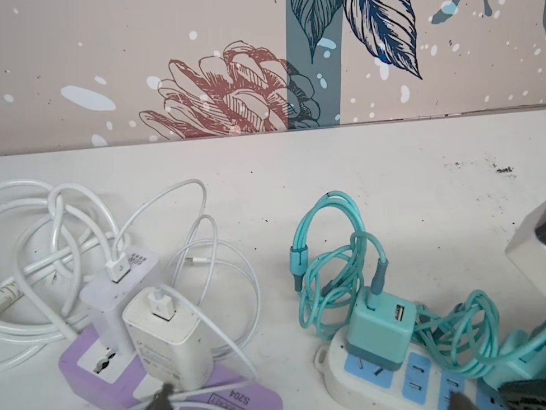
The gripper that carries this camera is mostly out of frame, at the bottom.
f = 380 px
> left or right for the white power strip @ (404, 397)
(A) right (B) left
A
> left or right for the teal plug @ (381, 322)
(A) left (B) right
B
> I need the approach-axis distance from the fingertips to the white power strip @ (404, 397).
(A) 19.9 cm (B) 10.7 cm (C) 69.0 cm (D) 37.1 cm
B
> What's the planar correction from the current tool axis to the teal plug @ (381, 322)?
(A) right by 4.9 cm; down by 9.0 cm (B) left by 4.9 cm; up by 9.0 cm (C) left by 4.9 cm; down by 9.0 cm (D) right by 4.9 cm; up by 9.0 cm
A
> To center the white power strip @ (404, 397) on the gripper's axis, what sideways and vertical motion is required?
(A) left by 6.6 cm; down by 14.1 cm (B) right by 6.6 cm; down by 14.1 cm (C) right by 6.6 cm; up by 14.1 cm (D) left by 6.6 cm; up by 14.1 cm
B
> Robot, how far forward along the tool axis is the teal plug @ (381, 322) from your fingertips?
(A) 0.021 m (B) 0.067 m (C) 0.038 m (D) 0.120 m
D
